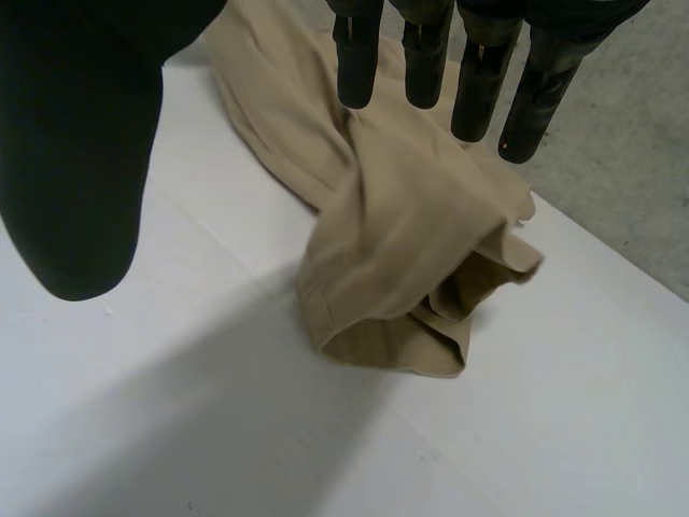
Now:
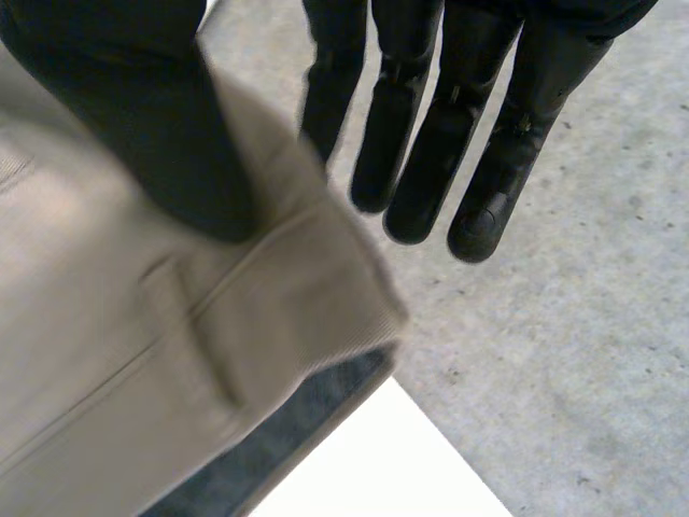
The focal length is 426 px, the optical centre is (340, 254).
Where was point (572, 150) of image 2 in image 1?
out of view
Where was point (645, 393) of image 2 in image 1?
out of view
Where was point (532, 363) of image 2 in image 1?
[628, 100]
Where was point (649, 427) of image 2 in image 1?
out of view
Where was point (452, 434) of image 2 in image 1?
[549, 193]
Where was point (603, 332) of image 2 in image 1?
out of view
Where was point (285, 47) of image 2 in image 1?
out of view
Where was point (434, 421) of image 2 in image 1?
[530, 186]
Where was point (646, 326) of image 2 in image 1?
out of view
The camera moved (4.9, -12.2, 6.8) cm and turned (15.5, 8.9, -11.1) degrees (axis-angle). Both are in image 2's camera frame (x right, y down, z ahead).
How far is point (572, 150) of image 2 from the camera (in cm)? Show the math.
Match in image 1: out of view, so can't triangulate
Depth: about 55.4 cm
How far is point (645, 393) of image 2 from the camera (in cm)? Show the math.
Match in image 1: out of view, so can't triangulate
Depth: about 51.5 cm
